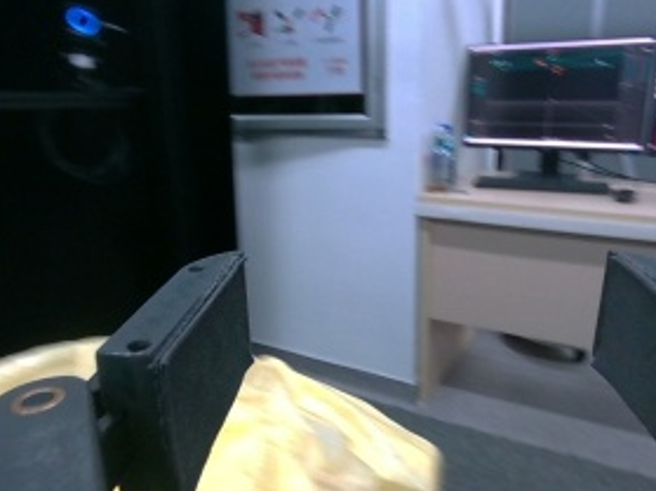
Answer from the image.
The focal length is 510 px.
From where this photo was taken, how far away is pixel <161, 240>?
Its depth is about 165.2 centimeters.
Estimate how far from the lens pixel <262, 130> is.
It's roughly 177.5 centimeters from the lens.
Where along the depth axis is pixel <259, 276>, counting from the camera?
Approximately 197.3 centimeters.
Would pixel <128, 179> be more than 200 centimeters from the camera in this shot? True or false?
false
